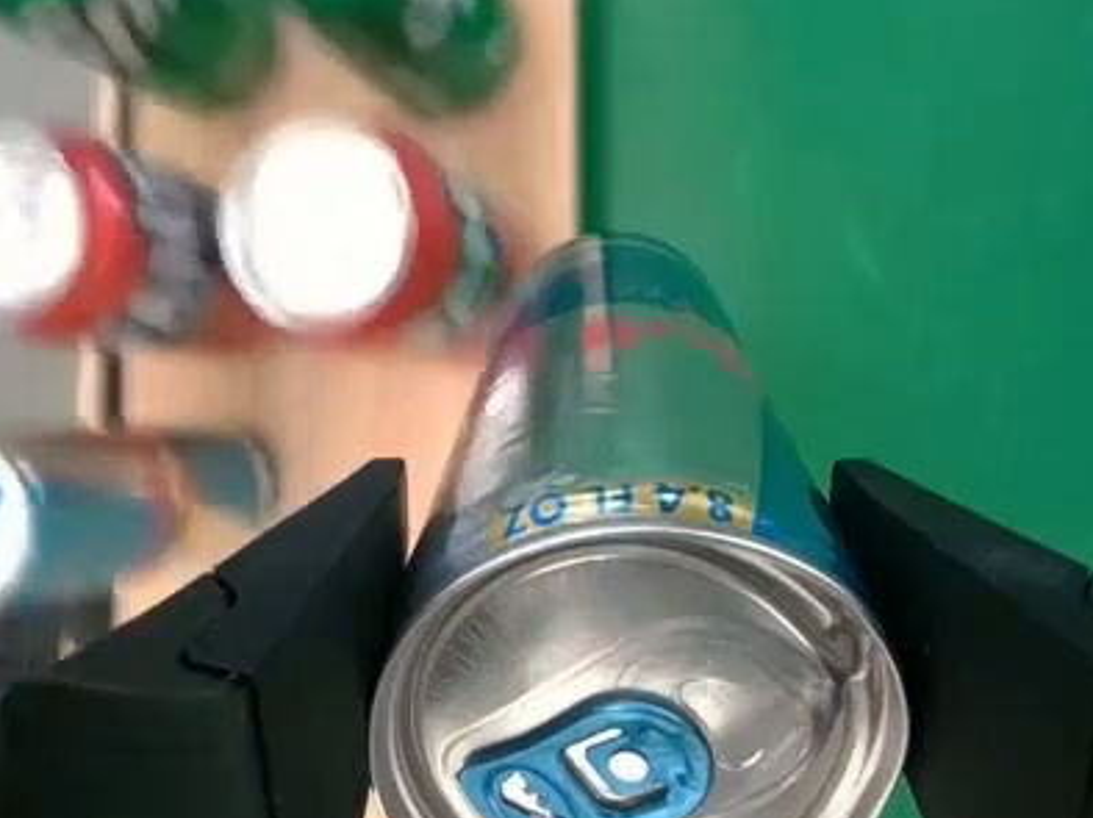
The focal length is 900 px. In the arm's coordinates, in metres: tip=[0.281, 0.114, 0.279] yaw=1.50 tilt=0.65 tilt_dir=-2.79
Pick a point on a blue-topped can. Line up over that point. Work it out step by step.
Blue-topped can: at (15, 517)
Going straight down, the gripper lands at: (621, 504)
Gap right in the picture ≈ -0.187 m
Gap up in the picture ≈ 0.004 m
Picture right, in the arm's axes = (cos(yaw), sin(yaw)) = (cos(1.50), sin(1.50)) = (0.071, 0.997)
Picture up, in the arm's axes = (-sin(yaw), cos(yaw)) = (-0.997, 0.071)
Move = gap right × picture right + gap up × picture up = -0.187 × (0.071, 0.997) + 0.004 × (-0.997, 0.071) = (-0.017, -0.186) m
Target = tip + move = (0.281, 0.114) + (-0.017, -0.186) = (0.264, -0.072) m
Length of the move = √((-0.017)² + (-0.186)²) = 0.187 m
Lined up already (within 0.02 m)? 0.187 ≥ 0.02, so no
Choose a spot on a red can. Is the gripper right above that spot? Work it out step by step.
Red can: at (65, 228)
Going straight down, the gripper lands at: (621, 504)
Gap right in the picture ≈ -0.177 m
Gap up in the picture ≈ 0.085 m
Picture right, in the arm's axes = (cos(yaw), sin(yaw)) = (cos(1.50), sin(1.50)) = (0.071, 0.997)
Picture up, in the arm's axes = (-sin(yaw), cos(yaw)) = (-0.997, 0.071)
Move = gap right × picture right + gap up × picture up = -0.177 × (0.071, 0.997) + 0.085 × (-0.997, 0.071) = (-0.097, -0.170) m
Target = tip + move = (0.281, 0.114) + (-0.097, -0.170) = (0.184, -0.056) m
Length of the move = √((-0.097)² + (-0.170)²) = 0.196 m
Lined up (within 0.02 m)? 0.196 ≥ 0.02, so no
